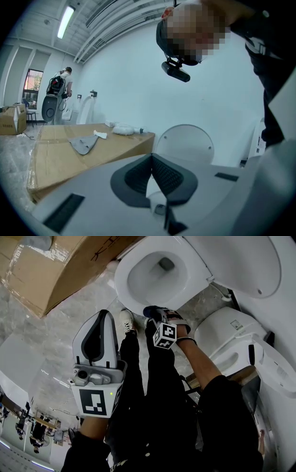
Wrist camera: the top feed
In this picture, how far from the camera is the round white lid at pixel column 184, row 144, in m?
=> It's roughly 0.375 metres from the lens.
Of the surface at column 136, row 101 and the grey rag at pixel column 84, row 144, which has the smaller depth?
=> I'd say the grey rag at pixel column 84, row 144.
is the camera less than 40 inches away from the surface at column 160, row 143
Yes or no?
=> yes
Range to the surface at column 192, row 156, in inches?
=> 13.5 inches or so.
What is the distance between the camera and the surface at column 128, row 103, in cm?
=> 84.3 centimetres, roughly.
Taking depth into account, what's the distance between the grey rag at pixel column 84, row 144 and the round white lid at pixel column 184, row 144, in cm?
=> approx 53.9 centimetres
